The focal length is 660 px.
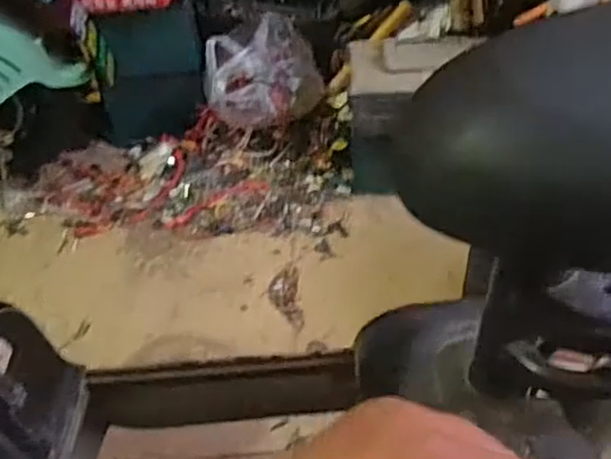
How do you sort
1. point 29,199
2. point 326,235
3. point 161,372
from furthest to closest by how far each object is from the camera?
point 29,199, point 326,235, point 161,372

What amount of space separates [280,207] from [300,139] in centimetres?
21.8

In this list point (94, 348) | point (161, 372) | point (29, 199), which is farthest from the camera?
point (29, 199)

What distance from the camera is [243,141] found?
1558 mm

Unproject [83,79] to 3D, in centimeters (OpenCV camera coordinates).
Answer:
(-46.4, -31.6, 144.5)

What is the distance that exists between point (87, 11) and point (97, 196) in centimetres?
38.6

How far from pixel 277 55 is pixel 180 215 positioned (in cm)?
41.2

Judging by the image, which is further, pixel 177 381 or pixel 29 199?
pixel 29 199

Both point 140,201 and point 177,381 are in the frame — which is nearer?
point 177,381

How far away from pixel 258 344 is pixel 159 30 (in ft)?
2.46

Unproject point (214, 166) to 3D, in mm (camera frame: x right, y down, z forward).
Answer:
(-203, -142, 1525)

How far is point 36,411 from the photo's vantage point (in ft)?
2.28

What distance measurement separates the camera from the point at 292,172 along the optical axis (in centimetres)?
149.8

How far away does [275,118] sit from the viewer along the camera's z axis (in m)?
1.52

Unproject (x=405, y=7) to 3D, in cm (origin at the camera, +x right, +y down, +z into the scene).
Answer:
(23.9, -52.3, 154.7)

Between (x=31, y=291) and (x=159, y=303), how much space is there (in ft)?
0.78

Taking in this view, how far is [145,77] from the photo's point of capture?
1563 mm

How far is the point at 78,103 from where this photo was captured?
1.51 meters

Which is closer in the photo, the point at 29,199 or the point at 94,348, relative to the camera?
the point at 94,348

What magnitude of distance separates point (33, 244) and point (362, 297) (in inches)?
26.91

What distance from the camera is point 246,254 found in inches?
53.02

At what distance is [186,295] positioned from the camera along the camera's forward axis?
1.28 metres

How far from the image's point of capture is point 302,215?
140.6 centimetres
